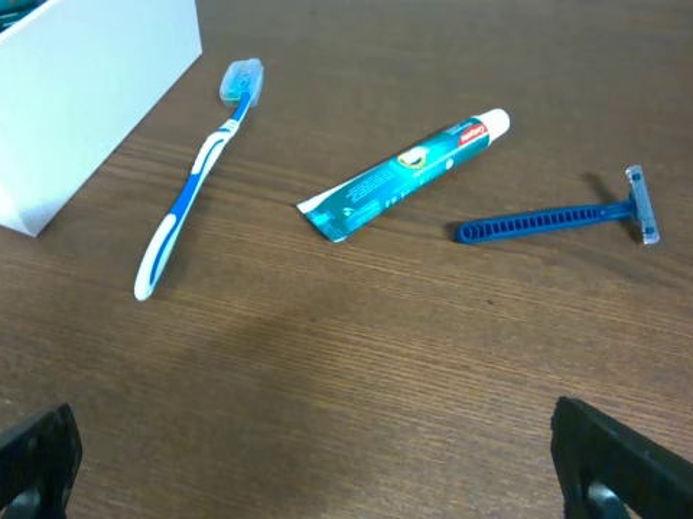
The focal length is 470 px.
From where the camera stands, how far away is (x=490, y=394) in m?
0.213

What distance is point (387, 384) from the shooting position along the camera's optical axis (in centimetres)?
21.0

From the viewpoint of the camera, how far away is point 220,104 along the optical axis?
31.0 centimetres

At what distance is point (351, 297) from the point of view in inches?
9.22

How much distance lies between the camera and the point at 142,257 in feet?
0.767

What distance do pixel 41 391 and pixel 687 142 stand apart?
0.409 m

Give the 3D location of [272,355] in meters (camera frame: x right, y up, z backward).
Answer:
(-0.034, -0.044, -0.212)

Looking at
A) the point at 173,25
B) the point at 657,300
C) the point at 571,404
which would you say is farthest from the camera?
the point at 173,25

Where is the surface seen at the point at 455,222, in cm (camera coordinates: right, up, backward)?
(6.0, 2.1, -26.9)

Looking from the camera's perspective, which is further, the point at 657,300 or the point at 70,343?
the point at 657,300

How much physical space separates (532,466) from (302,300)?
0.121 m

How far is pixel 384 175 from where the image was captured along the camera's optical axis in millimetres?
265

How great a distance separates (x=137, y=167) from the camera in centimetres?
26.9

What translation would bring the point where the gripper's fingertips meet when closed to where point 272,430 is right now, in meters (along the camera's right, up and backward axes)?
(-0.022, -0.037, -0.098)

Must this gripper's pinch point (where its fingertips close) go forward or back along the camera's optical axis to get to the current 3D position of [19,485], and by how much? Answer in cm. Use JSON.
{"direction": "back", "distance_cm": 2.2}

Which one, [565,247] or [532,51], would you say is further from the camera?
[532,51]

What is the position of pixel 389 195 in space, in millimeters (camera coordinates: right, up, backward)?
(23, 35, -262)

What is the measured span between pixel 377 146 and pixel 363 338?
0.441 ft

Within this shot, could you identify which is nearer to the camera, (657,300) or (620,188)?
(657,300)

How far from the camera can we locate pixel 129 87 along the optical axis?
0.267 metres

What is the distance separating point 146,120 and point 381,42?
0.636 feet

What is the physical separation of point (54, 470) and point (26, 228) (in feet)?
0.621

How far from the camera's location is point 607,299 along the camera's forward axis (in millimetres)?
250

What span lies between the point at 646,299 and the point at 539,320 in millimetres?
61

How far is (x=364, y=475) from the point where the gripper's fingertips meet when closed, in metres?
0.107

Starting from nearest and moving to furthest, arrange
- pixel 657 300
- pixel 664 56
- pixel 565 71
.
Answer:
pixel 657 300
pixel 565 71
pixel 664 56

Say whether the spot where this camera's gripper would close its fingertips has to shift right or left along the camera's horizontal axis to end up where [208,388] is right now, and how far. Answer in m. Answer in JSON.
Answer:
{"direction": "left", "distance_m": 0.051}
